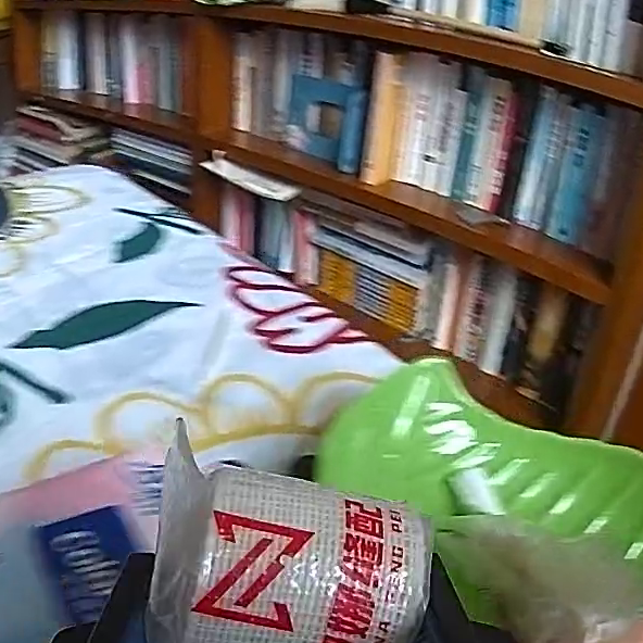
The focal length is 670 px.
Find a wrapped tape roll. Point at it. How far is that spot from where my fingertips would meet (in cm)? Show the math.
Where the fingertips would meet: at (288, 570), depth ≈ 13.1 cm
Wrapped tape roll: at (301, 592), depth ≈ 10.0 cm
Forward = object depth − fingertip depth = 10.0 − 13.1 = -3.1 cm
Right of the fingertips ≈ 0.2 cm
Down from the fingertips ≈ -0.5 cm
Total distance = √(forward² + right² + down²) = √((-3.1)² + 0.2² + (-0.5)²) = 3.1 cm
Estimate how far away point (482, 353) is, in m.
1.03
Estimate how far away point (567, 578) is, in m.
0.20
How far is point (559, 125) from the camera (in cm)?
78.6
